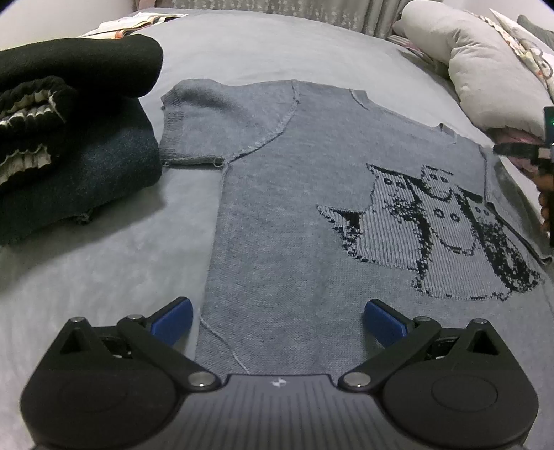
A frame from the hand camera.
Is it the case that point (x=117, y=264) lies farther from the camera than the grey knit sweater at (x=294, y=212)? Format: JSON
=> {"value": false}
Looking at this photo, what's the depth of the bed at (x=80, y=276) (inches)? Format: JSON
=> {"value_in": 5.5}
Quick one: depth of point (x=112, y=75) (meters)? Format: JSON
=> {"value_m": 0.122}
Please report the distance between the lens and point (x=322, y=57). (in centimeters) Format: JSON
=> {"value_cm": 50.5}
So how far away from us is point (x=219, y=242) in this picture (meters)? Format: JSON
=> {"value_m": 0.165}
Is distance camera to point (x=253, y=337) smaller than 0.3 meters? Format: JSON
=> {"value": true}
